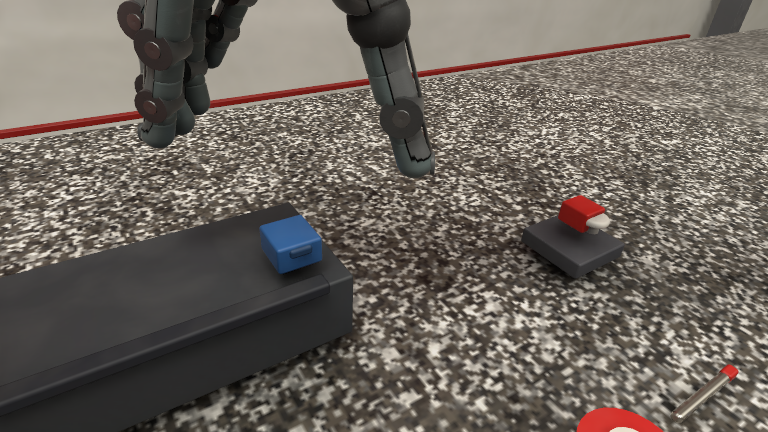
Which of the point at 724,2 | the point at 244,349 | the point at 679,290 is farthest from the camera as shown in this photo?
the point at 724,2

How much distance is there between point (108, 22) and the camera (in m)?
1.387

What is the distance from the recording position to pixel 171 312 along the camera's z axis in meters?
0.256

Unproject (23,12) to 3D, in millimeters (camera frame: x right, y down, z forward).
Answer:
(-977, -551, 1274)

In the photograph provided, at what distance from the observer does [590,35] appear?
8.562 feet

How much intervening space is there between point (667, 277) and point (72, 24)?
1.591 meters

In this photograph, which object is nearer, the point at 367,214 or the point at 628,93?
the point at 367,214

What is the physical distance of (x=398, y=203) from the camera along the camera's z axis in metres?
0.479

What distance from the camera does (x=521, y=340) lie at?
0.331 meters

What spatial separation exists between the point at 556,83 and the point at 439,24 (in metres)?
1.307

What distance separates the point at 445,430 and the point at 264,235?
0.154 m

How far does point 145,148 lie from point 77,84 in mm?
1123

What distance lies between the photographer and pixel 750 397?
30.0 centimetres

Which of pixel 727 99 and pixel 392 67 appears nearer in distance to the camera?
pixel 392 67

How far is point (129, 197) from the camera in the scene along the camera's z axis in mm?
464

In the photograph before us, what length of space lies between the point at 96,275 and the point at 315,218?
0.665 feet

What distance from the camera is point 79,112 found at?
1.458 meters

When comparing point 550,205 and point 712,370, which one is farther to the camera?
point 550,205

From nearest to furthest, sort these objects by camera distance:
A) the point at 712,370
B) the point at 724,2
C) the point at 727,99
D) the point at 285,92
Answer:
the point at 712,370
the point at 727,99
the point at 285,92
the point at 724,2

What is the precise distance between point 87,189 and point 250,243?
268 mm

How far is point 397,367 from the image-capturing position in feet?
1.006

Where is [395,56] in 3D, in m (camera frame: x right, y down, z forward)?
(0.005, -0.067, 0.198)

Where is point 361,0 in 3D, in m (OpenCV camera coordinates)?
(-0.009, -0.082, 0.179)
